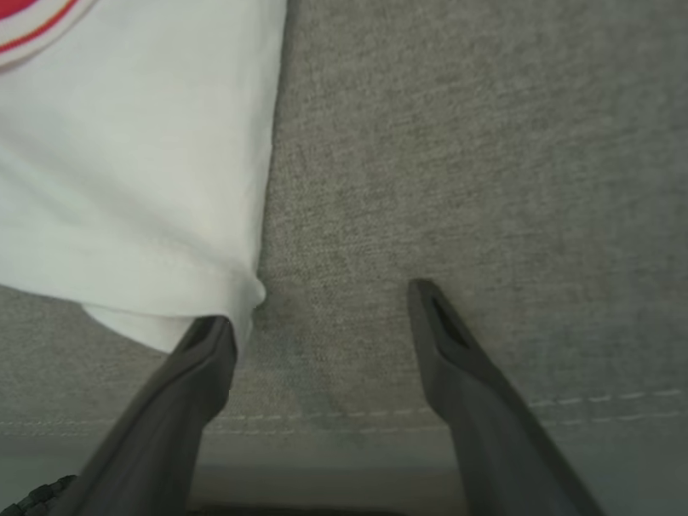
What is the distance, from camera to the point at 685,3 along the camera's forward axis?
0.257 feet

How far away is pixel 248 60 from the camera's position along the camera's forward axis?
0.316 feet

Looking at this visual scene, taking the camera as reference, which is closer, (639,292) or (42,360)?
(639,292)

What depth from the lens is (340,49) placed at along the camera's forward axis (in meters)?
0.097

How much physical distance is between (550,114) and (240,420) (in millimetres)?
108

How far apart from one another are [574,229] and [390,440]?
66 millimetres

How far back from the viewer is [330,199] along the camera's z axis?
0.100 metres

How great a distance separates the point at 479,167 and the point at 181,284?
7.4 centimetres

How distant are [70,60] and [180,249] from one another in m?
0.066

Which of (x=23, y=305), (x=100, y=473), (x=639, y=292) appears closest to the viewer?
(x=100, y=473)

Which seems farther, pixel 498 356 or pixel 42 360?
pixel 42 360

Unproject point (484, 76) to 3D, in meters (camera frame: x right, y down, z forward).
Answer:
(0.029, -0.038, 0.089)

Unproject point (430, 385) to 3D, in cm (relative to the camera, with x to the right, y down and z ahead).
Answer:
(1.7, 2.6, 8.7)

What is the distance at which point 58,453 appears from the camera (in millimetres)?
146

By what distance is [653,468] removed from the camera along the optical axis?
0.090 metres

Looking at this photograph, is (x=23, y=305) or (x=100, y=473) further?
(x=23, y=305)

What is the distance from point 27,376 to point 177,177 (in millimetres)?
101

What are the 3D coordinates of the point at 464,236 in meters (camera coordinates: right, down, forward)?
(0.026, -0.005, 0.093)

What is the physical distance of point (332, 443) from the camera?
113 millimetres

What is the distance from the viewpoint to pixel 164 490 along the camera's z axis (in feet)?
0.209

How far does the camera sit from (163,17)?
102 millimetres

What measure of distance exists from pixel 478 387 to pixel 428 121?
55 mm

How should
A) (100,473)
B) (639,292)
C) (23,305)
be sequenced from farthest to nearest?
1. (23,305)
2. (639,292)
3. (100,473)
